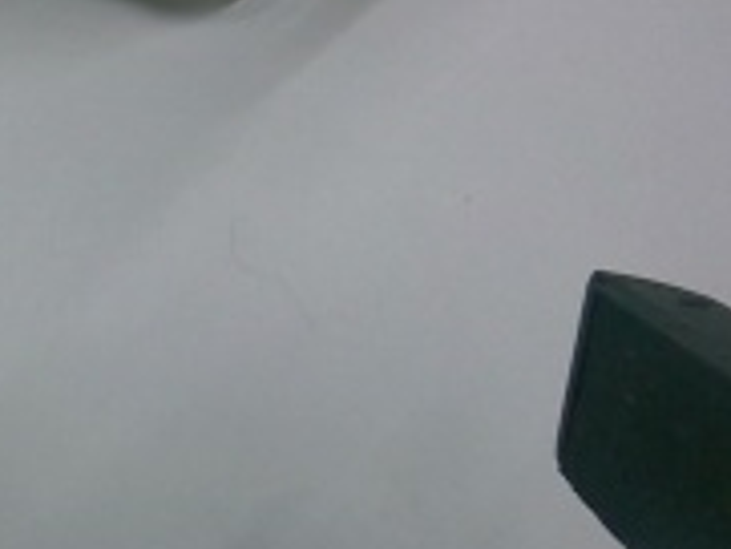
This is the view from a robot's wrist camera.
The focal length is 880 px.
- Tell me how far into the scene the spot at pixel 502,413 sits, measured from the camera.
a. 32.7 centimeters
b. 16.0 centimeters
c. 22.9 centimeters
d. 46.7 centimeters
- b. 16.0 centimeters
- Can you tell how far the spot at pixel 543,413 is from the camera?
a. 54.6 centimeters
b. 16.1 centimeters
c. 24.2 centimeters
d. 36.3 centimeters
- b. 16.1 centimeters
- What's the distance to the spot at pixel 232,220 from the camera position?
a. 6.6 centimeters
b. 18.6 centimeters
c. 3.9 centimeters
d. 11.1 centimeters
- b. 18.6 centimeters
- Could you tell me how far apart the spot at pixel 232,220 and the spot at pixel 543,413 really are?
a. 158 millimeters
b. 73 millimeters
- b. 73 millimeters
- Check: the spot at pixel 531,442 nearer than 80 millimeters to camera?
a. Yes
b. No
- b. No
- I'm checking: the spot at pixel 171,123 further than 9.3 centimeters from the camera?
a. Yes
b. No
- a. Yes
